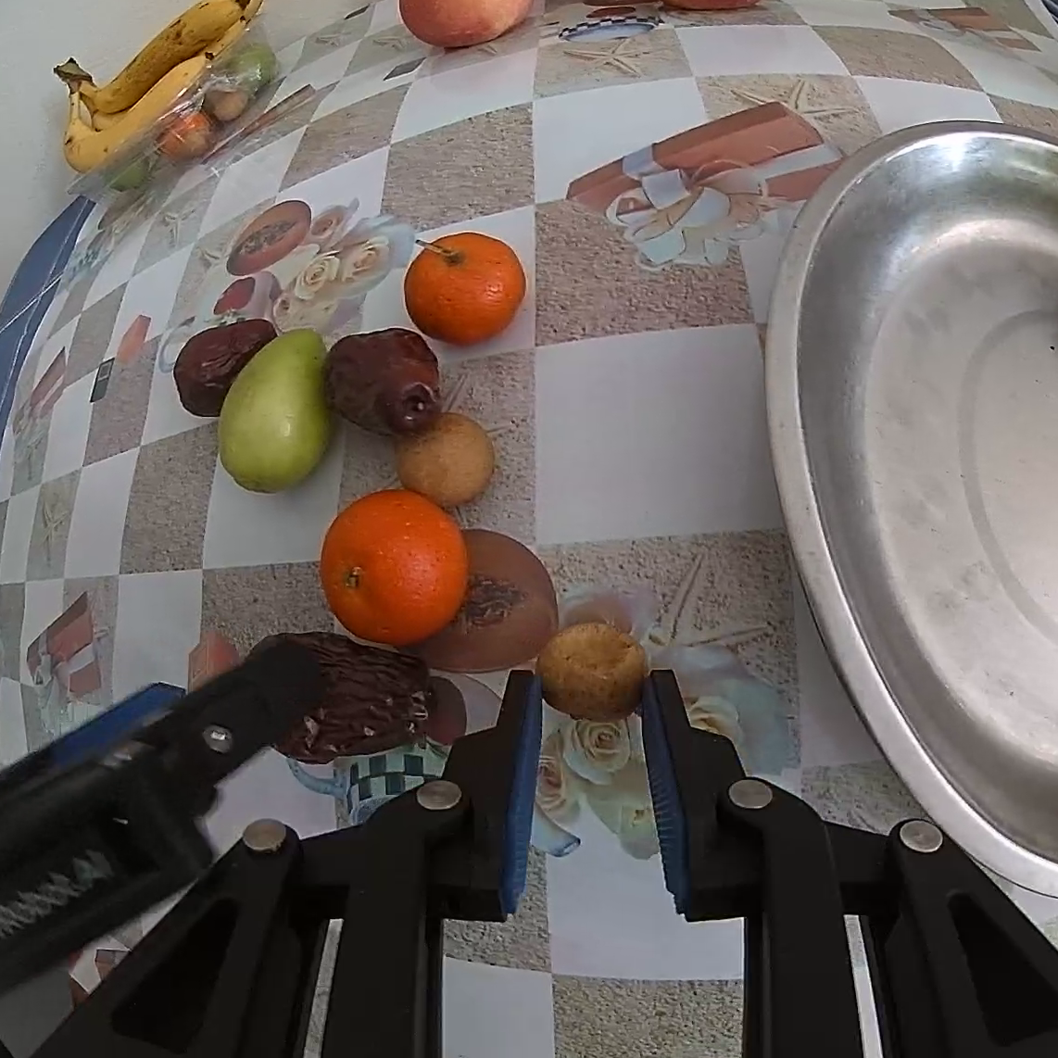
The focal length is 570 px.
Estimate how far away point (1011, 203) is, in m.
0.125
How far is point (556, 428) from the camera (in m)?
0.157
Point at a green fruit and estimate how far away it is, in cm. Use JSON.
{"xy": [275, 417], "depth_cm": 14.4}
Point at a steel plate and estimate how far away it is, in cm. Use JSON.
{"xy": [1032, 744], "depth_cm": 10.9}
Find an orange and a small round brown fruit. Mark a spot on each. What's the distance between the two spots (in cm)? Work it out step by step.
Orange: at (394, 560), depth ≈ 12.5 cm
Small round brown fruit: at (589, 668), depth ≈ 12.1 cm
Offset across the image ≈ 5.0 cm
Depth offset = 12.5 - 12.1 = 0.4 cm
Distance = sqrt(offset across the image^2 + depth offset^2) = sqrt(5.0^2 + 0.4^2) = 5.0 cm
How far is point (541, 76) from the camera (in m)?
0.186
